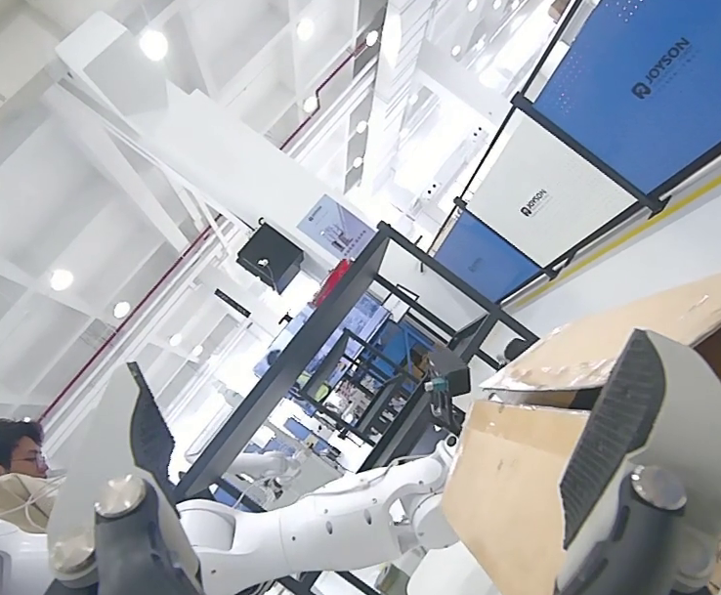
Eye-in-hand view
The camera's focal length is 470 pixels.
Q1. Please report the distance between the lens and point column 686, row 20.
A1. 1.975 meters

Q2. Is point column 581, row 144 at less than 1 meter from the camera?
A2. no

